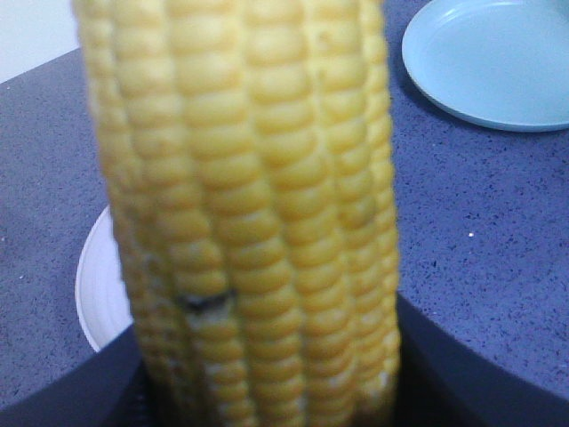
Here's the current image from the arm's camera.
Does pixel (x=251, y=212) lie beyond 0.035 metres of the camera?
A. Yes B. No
A. Yes

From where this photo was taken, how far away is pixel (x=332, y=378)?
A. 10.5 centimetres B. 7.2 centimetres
B. 7.2 centimetres

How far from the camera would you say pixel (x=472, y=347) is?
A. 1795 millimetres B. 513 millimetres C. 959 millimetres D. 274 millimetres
D. 274 millimetres

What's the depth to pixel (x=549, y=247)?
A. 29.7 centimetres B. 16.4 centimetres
A. 29.7 centimetres

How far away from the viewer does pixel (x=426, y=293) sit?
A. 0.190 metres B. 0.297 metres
B. 0.297 metres

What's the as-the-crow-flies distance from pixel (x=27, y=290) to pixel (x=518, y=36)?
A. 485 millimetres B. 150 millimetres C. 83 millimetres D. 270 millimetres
A. 485 millimetres

